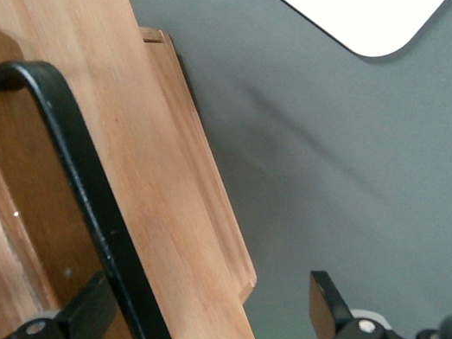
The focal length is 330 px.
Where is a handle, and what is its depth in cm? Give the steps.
Position in the image: (41, 78)
Opposite edges: (13, 61), (170, 337)
Apparent size = √((170 − 13)² + (337 − 61)²) = 318 px
Real size ≈ 12.2 cm
Depth = focal length × real size / apparent size = 330 × 12.2 / 318 = 12.7 cm
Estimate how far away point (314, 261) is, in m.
0.397
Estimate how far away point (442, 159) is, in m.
0.307
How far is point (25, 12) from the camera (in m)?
0.153
